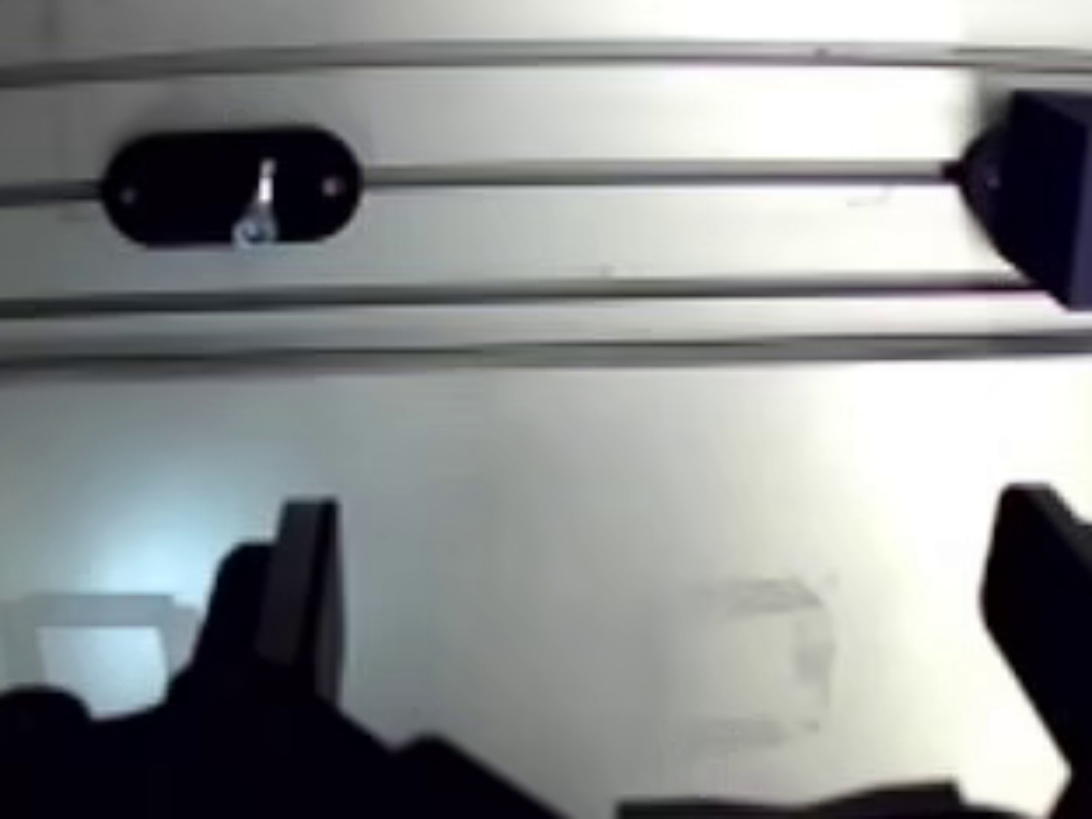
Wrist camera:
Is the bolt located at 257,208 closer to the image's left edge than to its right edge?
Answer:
yes
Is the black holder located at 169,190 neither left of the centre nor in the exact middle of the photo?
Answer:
no
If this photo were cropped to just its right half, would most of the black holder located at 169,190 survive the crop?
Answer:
no
